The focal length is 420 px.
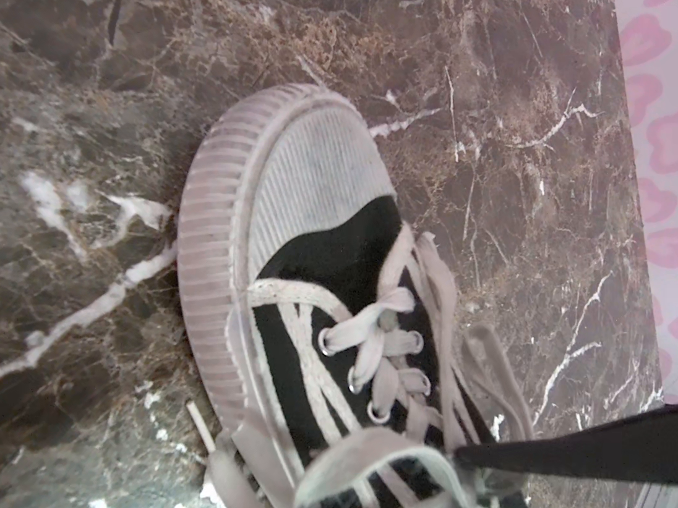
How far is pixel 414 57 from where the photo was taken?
0.260m

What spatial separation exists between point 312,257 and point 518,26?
1.045 ft

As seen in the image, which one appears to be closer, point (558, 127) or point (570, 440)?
point (570, 440)

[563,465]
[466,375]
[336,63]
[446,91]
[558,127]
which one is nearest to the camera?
[563,465]

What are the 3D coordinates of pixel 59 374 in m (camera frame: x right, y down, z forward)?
(-0.084, 0.034, 0.112)

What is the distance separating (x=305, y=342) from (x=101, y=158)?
0.281 feet

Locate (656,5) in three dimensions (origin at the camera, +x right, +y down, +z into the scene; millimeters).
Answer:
(382, -279, 596)

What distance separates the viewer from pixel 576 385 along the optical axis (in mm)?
395

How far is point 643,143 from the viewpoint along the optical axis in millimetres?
629

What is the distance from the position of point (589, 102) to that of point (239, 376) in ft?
1.589

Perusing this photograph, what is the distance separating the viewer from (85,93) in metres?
0.128

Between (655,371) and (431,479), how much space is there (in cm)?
60.8

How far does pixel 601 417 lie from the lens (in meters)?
0.434

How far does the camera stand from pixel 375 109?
0.753 feet

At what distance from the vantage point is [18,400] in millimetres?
104

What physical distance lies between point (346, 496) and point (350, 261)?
7.1 centimetres

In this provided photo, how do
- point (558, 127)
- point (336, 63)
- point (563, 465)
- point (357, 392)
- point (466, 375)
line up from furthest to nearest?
1. point (558, 127)
2. point (336, 63)
3. point (466, 375)
4. point (357, 392)
5. point (563, 465)

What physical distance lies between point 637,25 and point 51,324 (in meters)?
0.732

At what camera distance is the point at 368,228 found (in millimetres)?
156

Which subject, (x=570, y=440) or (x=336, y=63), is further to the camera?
(x=336, y=63)

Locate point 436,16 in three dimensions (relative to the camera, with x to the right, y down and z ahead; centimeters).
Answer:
(5.7, -13.5, 28.1)

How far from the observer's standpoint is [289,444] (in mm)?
121

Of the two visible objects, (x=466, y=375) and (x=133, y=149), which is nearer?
(x=133, y=149)
